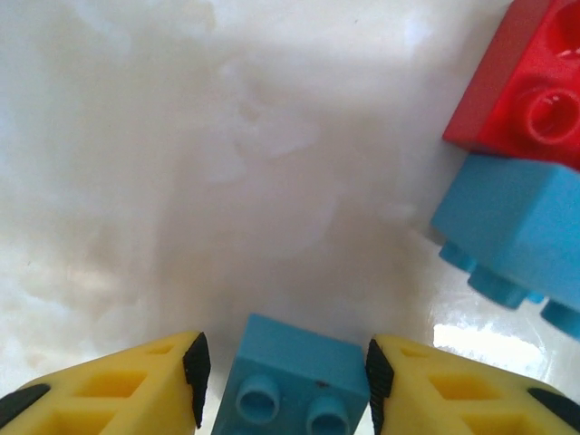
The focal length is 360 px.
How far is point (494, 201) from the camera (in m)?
0.065
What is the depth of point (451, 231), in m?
0.076
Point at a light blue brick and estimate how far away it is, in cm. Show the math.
Location: (294, 376)
Edges: (230, 373), (363, 414)
Size in the image = sqrt((363 - 230)^2 + (414 - 373)^2) = 139 px
Physical size: about 3.1 cm
Depth = focal length * physical size / size in the image = 360 * 3.1 / 139 = 8.0 cm
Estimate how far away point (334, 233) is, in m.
0.091
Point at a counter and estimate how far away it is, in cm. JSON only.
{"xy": [227, 181], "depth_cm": 9.0}
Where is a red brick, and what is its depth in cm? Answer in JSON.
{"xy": [535, 100], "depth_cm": 6.0}
